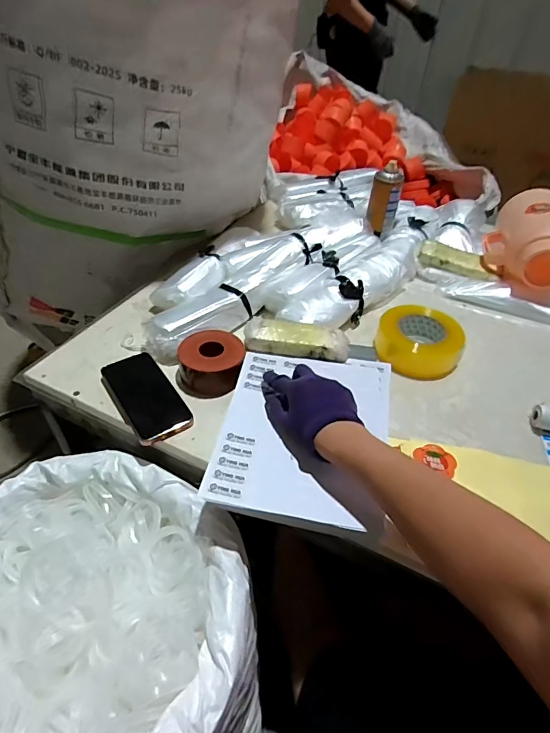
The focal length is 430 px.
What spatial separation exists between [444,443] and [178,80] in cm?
71.1

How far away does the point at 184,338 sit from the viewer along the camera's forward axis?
68.0cm

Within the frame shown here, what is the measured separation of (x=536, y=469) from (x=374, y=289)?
0.413 metres

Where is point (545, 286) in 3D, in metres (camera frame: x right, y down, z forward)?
(0.515, -0.153, 0.823)

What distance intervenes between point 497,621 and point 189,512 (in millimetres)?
345

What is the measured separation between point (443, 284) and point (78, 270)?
75.6 centimetres

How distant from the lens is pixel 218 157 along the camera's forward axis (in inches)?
33.41

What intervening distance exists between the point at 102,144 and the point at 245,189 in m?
0.315

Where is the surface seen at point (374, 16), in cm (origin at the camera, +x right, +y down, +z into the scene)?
(43.1, -152.0, 187.7)

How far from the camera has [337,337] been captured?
2.203ft

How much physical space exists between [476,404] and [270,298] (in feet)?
1.240

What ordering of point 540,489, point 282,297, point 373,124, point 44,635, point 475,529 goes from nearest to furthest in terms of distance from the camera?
point 475,529
point 44,635
point 540,489
point 282,297
point 373,124

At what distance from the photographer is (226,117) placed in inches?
31.73

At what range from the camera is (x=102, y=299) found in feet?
3.224

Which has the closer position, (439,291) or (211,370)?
(211,370)

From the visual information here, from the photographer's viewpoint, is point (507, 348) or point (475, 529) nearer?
point (475, 529)

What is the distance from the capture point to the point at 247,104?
831 mm

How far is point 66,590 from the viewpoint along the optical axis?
0.462 meters

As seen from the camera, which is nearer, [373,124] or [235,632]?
[235,632]

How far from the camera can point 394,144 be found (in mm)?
1864

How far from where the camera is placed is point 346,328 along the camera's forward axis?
2.586ft

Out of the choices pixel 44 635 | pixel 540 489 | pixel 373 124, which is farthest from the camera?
pixel 373 124

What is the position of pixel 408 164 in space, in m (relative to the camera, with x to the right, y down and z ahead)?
(0.559, -0.846, 1.815)
